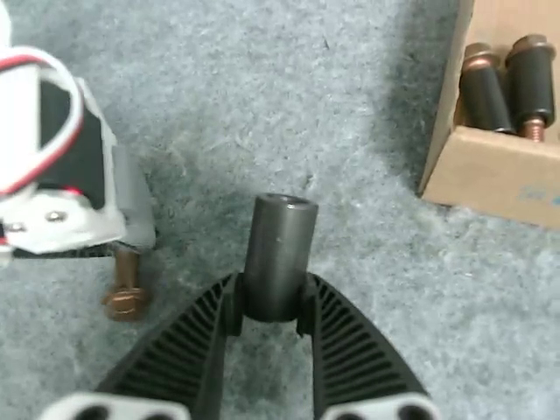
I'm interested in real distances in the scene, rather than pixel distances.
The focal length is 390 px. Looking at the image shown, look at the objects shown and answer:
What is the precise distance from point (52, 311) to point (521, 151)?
196 millimetres

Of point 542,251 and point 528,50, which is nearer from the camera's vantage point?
point 542,251

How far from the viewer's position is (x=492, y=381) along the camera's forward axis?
0.467ft

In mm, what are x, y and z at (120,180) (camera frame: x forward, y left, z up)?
(139, 60, 10)

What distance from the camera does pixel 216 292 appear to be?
12.1cm

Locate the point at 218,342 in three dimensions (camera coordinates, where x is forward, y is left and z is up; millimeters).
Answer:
(101, 19, -34)

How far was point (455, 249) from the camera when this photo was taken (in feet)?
0.53

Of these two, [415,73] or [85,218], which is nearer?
[85,218]

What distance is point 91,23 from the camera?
0.831ft

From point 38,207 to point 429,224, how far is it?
14.2cm

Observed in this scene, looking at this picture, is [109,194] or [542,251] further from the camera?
[542,251]

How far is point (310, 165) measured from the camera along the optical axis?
0.19 m

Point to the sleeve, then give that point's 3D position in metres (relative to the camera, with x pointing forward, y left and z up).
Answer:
(281,241), at (0.122, 0.003, -0.010)

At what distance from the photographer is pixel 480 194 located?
154mm

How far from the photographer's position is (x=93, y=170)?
0.12 metres

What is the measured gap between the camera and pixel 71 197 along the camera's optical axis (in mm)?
112

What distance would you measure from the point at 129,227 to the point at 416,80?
152mm
